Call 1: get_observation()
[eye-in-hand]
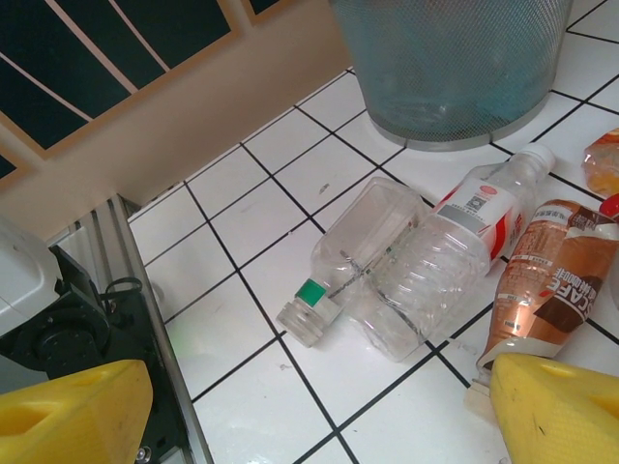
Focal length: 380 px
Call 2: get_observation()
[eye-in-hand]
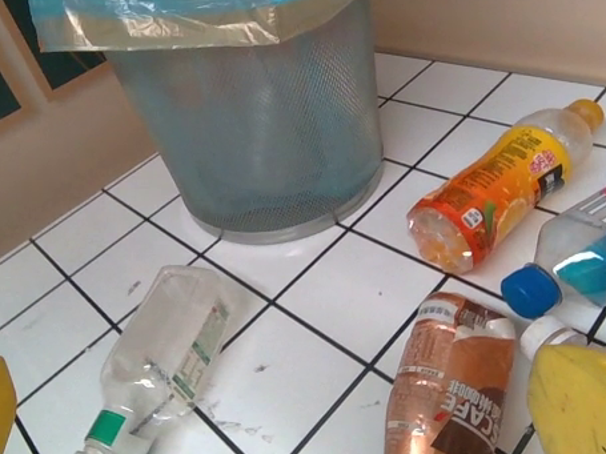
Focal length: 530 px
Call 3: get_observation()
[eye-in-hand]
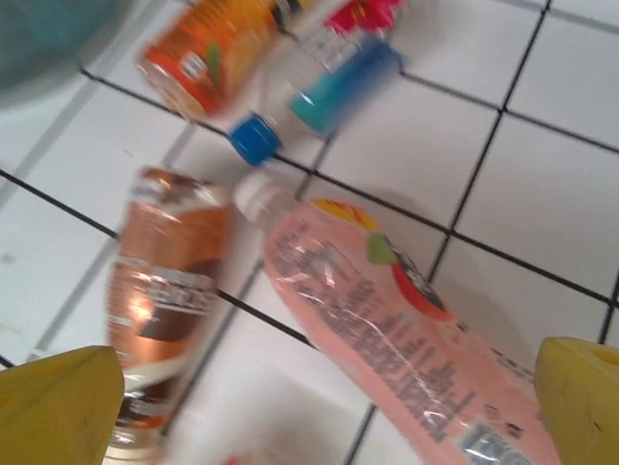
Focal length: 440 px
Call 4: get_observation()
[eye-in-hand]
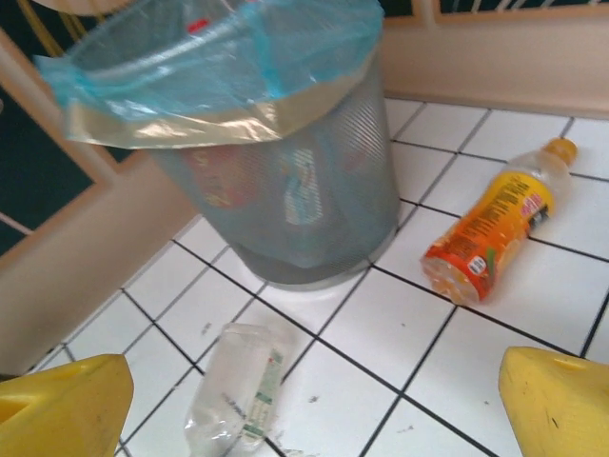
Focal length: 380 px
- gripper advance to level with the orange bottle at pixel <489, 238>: 8.6 in.
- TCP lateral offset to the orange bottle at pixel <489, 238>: 6.1 in to the right.
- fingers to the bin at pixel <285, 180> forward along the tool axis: 8.8 in.
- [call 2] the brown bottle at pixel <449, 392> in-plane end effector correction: 3.9 in to the right, 5.8 in down.
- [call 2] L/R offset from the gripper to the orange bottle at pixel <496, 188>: 6.8 in to the right.
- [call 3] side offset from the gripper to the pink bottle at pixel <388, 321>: 1.2 in to the right.
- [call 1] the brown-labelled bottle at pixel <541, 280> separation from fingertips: 8.8 in.
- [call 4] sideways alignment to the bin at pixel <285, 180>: 0.7 in to the left.
